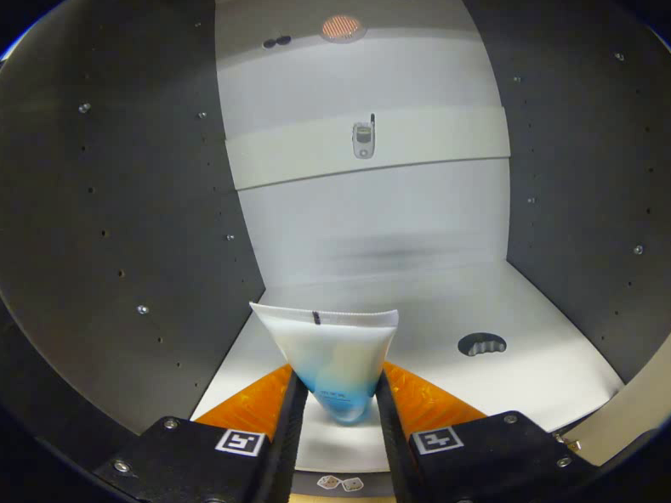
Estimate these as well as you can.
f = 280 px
1. For this photo, is the pale back panel at x=371, y=217 or the dark cut-out at x=482, y=344 closer to the camera?
the dark cut-out
2. is the small phone-shaped sticker at x=363, y=138 further away than 50cm from cam
nope
3. Is point x=246, y=72 farther from the camera than the white cabinet floor at x=541, y=370?
yep
4. What is the distance between the small phone-shaped sticker at x=363, y=138 and the white cabinet floor at x=541, y=370, measured point to point?
31.4cm
5. What depth would a depth sensor at the camera report for point x=409, y=417?
8.3cm
6. What distance is point x=228, y=52 from the camera at?
24.8cm
7. Checking: how far is point x=165, y=188 from the dark cut-out at x=482, y=344?
30.7cm
8. whats closer to the camera point x=165, y=188 or point x=434, y=428
point x=434, y=428
